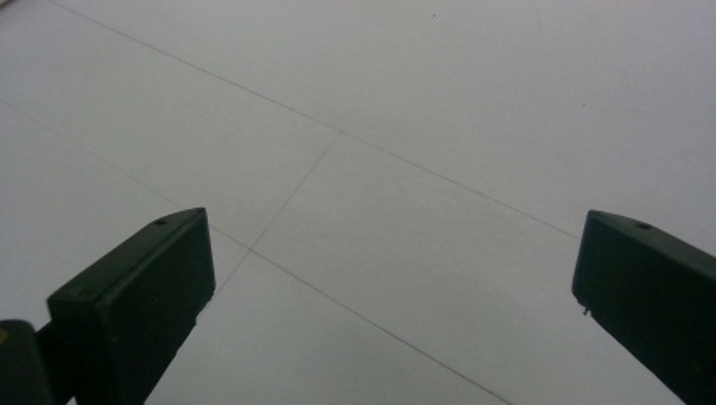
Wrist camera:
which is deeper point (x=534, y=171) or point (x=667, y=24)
point (x=667, y=24)
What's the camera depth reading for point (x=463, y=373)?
roughly 6.7 in
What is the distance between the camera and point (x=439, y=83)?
roughly 9.9 in
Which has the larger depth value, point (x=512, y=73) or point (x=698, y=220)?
point (x=512, y=73)
